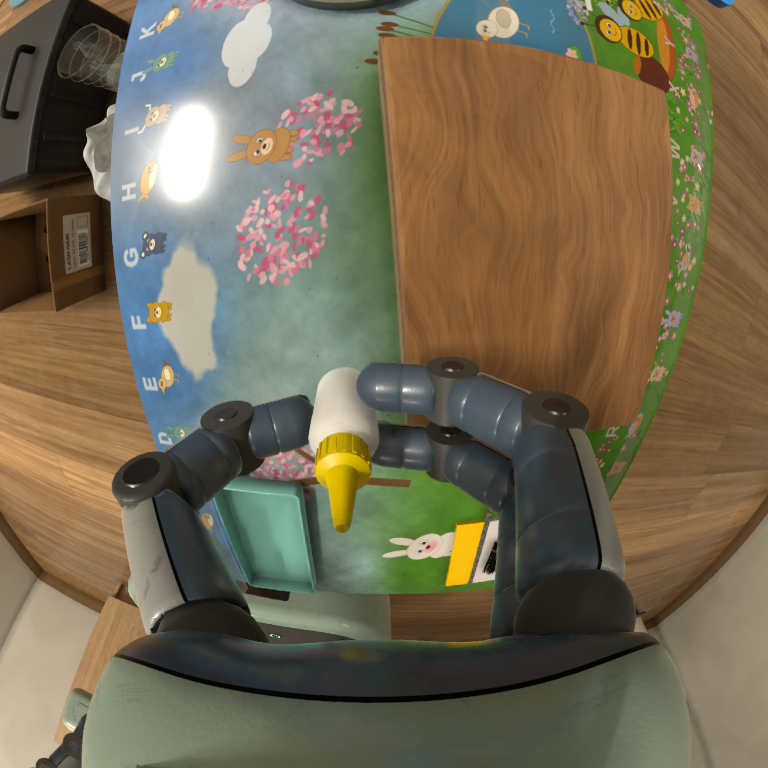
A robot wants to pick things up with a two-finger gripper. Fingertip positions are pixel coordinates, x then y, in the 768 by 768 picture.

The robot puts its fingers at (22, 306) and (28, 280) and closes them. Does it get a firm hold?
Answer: No

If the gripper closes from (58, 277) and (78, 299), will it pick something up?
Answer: Yes

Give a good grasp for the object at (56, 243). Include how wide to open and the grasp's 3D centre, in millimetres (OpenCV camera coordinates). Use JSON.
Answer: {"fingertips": [[34, 318], [39, 292]], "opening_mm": 54, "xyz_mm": [-548, -123, 326]}

